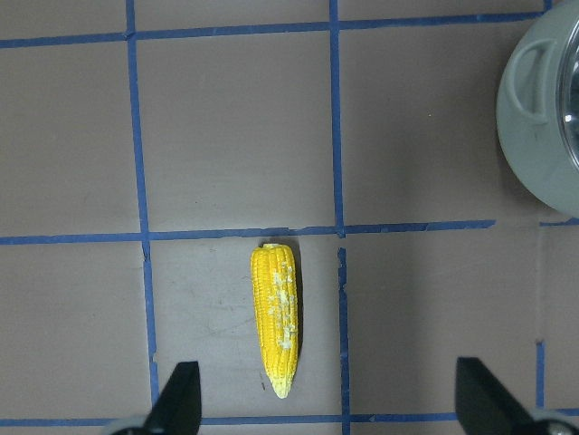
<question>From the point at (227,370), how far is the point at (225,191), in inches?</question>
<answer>~8.9 inches.</answer>
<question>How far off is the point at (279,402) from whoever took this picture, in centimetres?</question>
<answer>~53.4 centimetres.</answer>
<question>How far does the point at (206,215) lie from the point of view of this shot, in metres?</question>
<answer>~0.515 metres.</answer>
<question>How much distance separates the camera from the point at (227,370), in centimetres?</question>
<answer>~53.2 centimetres.</answer>
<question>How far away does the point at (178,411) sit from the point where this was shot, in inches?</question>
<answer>~4.7 inches.</answer>
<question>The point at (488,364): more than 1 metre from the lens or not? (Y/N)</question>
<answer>N.</answer>
